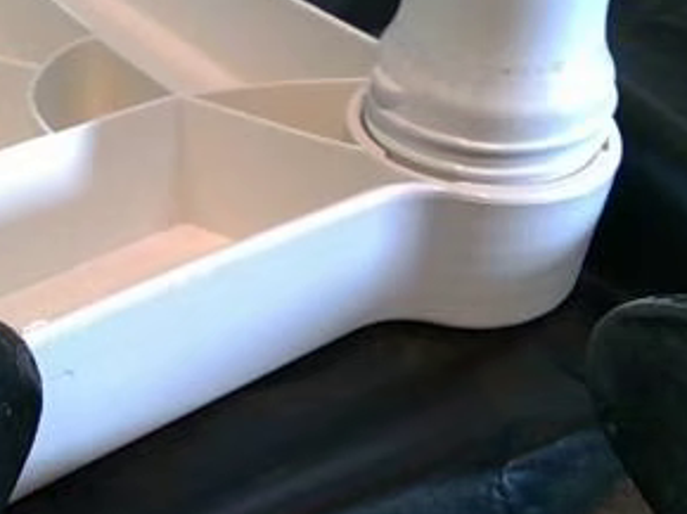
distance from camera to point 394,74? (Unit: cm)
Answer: 16.4 cm.
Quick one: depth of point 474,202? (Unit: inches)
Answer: 6.1 in.
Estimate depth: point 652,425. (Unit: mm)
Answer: 90 mm.
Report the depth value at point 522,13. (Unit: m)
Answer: 0.149 m.
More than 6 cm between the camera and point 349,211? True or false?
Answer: True.
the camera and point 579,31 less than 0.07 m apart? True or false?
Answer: False.
